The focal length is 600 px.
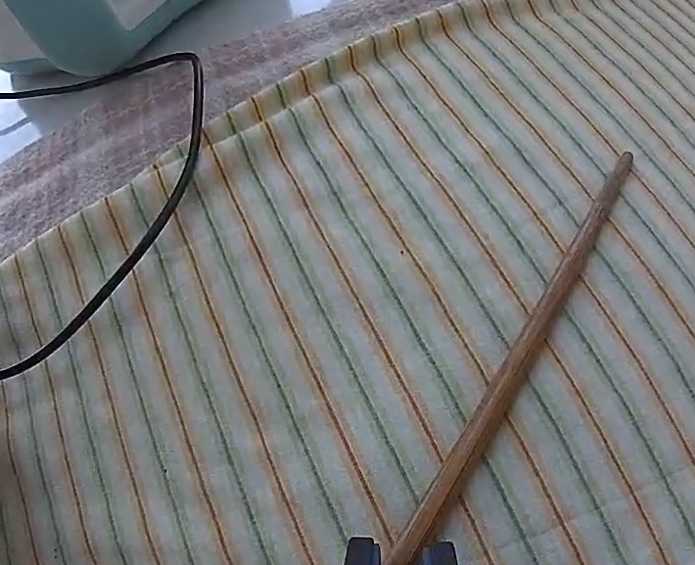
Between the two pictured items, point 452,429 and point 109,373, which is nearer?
point 452,429

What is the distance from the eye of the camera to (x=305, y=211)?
0.178 m

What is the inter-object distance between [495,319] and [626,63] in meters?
0.122

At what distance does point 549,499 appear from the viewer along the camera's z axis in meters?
0.124

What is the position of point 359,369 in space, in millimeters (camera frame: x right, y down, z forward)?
(3, 22, 149)

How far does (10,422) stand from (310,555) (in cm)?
10.2

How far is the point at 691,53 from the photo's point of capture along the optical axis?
198mm

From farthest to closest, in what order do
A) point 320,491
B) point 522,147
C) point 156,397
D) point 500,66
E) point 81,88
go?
point 81,88 > point 500,66 > point 522,147 > point 156,397 > point 320,491

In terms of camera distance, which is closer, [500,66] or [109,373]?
[109,373]

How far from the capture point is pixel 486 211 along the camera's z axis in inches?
6.62

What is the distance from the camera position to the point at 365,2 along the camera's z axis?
0.781 ft

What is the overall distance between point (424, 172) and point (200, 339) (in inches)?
3.19

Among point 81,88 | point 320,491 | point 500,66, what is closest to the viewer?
point 320,491

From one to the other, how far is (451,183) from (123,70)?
0.160 metres

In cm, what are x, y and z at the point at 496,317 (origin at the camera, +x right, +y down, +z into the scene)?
(3.8, 0.8, 15.1)

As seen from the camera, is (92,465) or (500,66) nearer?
(92,465)

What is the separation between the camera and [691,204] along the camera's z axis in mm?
161

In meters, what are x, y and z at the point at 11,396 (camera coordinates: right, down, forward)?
(-0.105, 0.030, 0.164)

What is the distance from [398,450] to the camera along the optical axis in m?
0.136

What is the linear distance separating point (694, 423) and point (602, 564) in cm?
4.3

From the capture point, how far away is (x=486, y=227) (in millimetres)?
165

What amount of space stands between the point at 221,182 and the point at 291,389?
7.5 cm

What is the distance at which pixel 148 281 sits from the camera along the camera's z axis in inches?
6.87
